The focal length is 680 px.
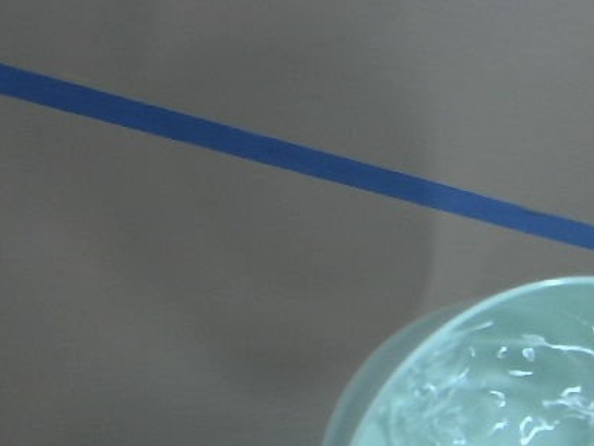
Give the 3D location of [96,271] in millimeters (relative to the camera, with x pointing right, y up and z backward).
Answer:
(-72, -18, -243)

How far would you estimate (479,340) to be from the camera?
0.22 metres

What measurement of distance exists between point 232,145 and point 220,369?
8.5cm

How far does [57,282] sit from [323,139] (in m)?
0.11

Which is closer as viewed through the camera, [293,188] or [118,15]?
[118,15]

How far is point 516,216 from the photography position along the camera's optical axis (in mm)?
282

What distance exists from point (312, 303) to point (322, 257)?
0.02 metres

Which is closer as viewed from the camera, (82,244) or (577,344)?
(577,344)

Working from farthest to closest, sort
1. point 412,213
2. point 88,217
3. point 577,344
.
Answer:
point 412,213 > point 88,217 > point 577,344

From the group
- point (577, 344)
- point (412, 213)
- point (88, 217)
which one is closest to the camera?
point (577, 344)

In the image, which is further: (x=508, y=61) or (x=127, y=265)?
(x=508, y=61)

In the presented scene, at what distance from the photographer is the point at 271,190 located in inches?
10.04

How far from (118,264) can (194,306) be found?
0.105ft

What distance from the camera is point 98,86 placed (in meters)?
0.23

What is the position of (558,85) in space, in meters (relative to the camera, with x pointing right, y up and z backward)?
(0.108, 0.057, -0.279)

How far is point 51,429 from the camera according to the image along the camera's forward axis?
247 millimetres

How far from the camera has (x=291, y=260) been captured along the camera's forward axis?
26.1 centimetres

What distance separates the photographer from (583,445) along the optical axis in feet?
0.74

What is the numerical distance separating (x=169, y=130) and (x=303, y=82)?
5.4 centimetres

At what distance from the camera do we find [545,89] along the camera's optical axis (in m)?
0.28

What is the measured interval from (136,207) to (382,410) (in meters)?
0.11

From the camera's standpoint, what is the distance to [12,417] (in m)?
0.24

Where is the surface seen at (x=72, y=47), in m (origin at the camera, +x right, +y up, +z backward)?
(-0.079, 0.061, -0.231)
